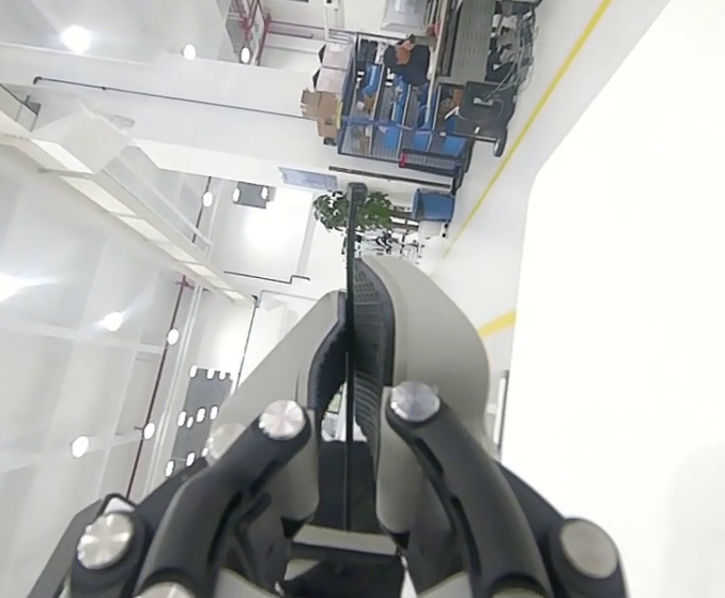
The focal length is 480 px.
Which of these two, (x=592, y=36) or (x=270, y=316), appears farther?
(x=270, y=316)

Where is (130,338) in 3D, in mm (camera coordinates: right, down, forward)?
(-4008, 673, 8074)

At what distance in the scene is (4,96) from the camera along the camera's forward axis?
514.7 cm

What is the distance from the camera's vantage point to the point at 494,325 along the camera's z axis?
3430 millimetres

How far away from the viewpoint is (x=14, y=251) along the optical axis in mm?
6369

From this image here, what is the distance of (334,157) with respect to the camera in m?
5.87

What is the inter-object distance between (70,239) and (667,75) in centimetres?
824.9

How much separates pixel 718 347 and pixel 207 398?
354.55 inches

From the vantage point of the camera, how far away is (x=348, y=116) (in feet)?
17.73

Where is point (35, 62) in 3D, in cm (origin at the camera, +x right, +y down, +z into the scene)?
(-416.4, -300.9, 583.4)

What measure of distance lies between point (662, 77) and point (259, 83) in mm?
6285

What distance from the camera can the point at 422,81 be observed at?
4894 millimetres

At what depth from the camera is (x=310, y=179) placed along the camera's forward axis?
20.528 feet

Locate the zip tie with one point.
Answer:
(353, 220)

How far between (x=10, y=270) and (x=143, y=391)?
9.489ft

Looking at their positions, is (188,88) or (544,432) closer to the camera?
(544,432)

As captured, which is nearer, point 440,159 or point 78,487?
point 440,159

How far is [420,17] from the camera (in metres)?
4.01
